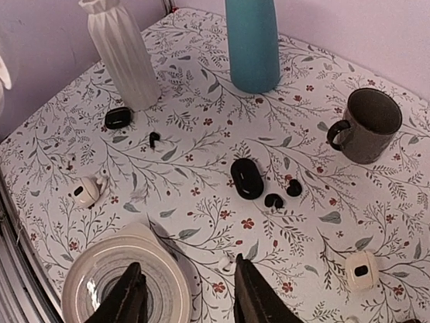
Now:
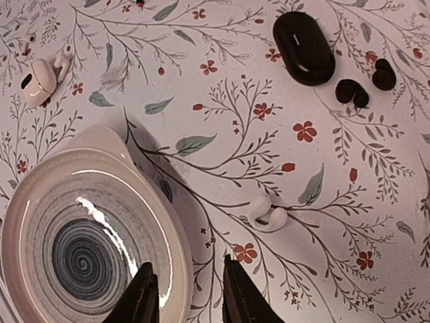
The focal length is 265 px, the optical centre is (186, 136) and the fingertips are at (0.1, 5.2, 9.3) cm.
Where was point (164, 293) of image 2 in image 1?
[177, 311]
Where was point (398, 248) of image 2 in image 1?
[308, 279]
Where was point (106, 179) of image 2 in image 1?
[140, 252]
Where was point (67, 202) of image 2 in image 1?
[113, 266]
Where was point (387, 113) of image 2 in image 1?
[296, 209]
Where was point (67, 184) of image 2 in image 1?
[113, 256]
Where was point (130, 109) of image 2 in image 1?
[151, 214]
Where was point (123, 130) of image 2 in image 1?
[147, 226]
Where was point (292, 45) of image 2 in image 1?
[240, 179]
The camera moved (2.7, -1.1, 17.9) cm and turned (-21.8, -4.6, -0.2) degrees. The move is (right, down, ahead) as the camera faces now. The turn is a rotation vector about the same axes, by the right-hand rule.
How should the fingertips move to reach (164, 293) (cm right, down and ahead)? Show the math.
Same point in image 1: (177, 311)
Lens distortion: too large to triangulate
Depth ≈ 16.4 cm
Right of the camera ≈ -1.5 cm
Down from the camera ≈ 11.1 cm
Offset = (right, down, depth) - fingertips = (-1.5, 11.1, 16.4) - (0.1, 5.2, 9.3) = (-1.6, 5.9, 7.1) cm
Is that point where the fingertips would close? no
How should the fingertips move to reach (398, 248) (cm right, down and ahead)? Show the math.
Same point in image 1: (308, 279)
Lens distortion: too large to triangulate
Depth ≈ 13.5 cm
Right of the camera ≈ 15.2 cm
Down from the camera ≈ 8.0 cm
Offset = (right, down, depth) - fingertips = (15.2, 8.0, 13.5) - (0.1, 5.2, 9.3) = (15.1, 2.8, 4.2) cm
Is that point where the fingertips would close? no
